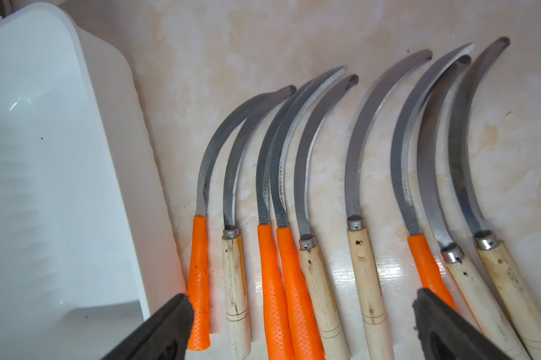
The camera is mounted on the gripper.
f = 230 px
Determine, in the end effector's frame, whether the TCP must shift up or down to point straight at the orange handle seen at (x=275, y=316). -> down
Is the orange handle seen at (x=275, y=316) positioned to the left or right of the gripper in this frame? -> left
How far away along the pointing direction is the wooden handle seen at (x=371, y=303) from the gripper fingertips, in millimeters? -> approximately 84 mm
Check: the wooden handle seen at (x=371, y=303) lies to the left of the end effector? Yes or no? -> no
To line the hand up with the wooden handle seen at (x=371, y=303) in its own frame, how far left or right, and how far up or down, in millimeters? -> right 64 mm and down 113 mm
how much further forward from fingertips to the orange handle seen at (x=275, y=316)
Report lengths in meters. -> approximately 0.10 m
